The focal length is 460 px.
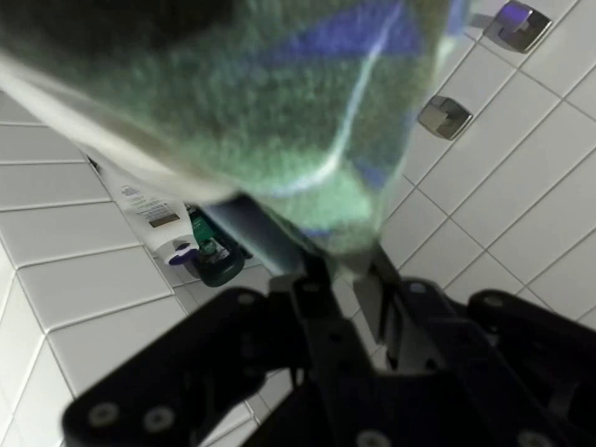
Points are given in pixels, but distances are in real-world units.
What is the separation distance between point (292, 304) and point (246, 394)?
1.04 inches

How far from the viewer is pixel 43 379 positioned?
386 millimetres

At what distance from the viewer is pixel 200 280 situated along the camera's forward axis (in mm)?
872

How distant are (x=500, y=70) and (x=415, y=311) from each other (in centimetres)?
67.7

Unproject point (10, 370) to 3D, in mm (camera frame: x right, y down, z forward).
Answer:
(-287, 147, 432)

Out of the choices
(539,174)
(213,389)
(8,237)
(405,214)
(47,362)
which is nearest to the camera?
(213,389)

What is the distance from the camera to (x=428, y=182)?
0.78 meters

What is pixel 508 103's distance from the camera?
0.69m

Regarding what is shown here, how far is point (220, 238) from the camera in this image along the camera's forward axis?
84.7 cm

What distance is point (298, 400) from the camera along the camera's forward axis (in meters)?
0.09

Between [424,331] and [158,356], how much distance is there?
0.06m

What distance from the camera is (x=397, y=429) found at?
0.08m

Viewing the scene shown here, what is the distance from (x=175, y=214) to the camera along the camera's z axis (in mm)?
713

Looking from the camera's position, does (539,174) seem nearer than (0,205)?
No

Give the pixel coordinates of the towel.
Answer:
[296, 124]

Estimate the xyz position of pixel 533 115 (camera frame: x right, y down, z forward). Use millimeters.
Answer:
(332, -154, 675)

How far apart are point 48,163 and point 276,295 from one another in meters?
0.52

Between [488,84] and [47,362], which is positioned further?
[488,84]
